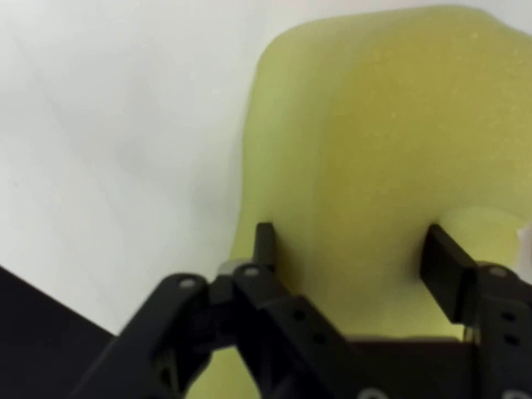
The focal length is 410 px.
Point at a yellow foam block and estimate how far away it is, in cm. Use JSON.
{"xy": [415, 117], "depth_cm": 12.7}
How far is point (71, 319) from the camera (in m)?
0.18
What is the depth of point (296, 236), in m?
0.14
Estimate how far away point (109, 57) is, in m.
0.15
